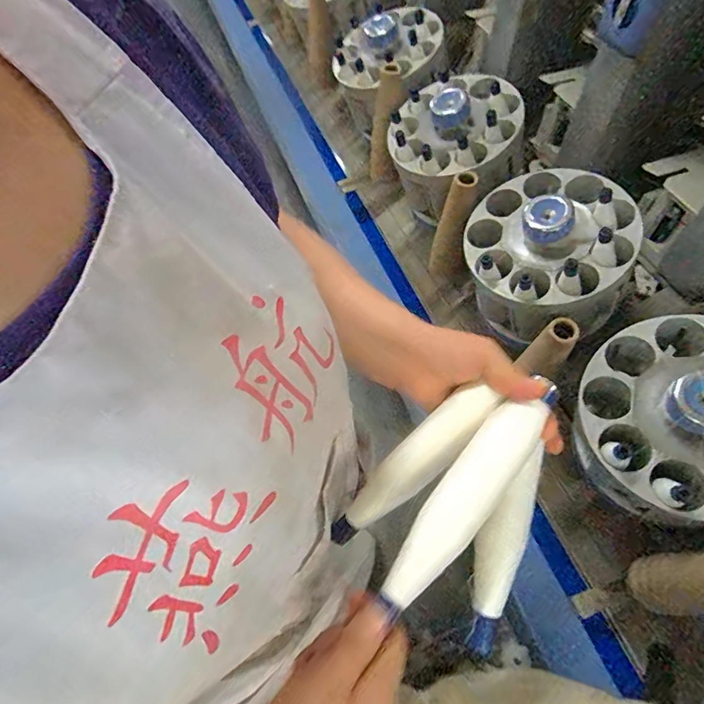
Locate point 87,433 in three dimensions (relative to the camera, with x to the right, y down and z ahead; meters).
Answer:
(-0.088, 0.027, 0.152)

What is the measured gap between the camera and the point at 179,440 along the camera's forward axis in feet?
0.584

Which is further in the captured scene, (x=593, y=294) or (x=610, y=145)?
(x=610, y=145)

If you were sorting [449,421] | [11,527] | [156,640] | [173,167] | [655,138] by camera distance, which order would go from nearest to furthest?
[11,527]
[156,640]
[173,167]
[449,421]
[655,138]

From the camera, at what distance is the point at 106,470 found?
0.520ft

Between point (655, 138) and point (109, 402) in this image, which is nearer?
point (109, 402)

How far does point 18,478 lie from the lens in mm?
143

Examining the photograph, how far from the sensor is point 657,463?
20.68 inches

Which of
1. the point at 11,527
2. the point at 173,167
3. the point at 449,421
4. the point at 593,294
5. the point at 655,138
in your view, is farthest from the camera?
the point at 655,138

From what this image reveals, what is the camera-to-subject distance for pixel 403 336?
353 mm

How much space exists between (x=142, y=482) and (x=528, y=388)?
248 mm

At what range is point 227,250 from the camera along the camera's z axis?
213 mm

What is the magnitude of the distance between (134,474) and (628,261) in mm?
702

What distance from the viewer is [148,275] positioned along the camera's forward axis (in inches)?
6.65

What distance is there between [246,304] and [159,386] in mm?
54

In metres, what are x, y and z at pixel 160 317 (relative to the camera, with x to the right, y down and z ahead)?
(-0.074, -0.013, 0.174)

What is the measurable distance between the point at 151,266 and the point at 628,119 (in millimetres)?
955

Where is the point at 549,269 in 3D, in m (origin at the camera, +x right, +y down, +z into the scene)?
(0.299, -0.125, 0.669)

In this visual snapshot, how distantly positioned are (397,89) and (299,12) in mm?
521

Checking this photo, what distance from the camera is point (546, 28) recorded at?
876 millimetres

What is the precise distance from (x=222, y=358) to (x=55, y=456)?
71 mm

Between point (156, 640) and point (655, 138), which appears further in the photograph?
point (655, 138)

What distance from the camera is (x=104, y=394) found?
6.13 inches
